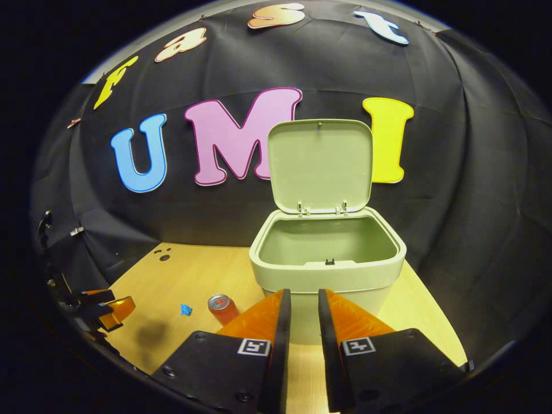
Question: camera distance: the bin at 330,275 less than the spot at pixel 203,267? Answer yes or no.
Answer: Yes.

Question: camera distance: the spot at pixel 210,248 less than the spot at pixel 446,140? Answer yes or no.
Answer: No.

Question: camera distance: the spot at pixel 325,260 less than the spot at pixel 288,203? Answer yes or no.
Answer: No.

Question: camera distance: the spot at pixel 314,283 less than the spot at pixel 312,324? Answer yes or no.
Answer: Yes.

